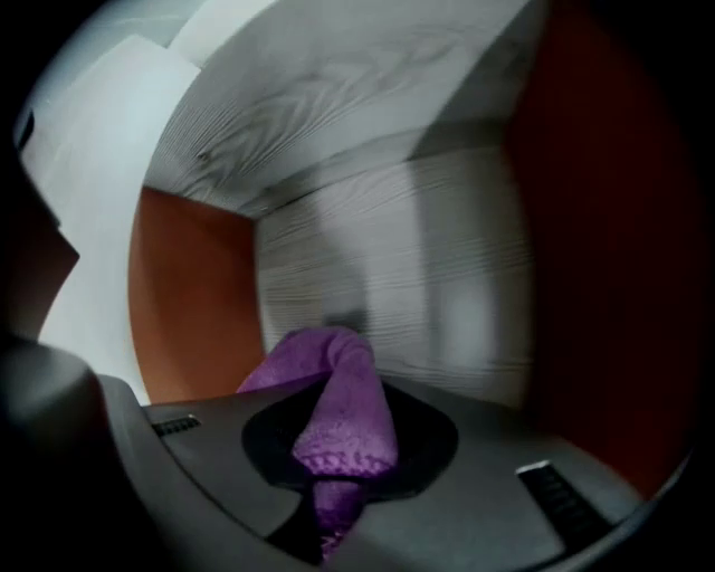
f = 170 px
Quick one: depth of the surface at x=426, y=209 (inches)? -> 4.9
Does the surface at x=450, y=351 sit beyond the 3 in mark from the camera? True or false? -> true
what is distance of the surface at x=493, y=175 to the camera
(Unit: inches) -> 4.0
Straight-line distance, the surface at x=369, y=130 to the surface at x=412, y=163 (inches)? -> 2.0
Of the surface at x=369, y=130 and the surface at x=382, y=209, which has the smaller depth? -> surface at x=369, y=130
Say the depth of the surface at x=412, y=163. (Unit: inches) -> 4.9
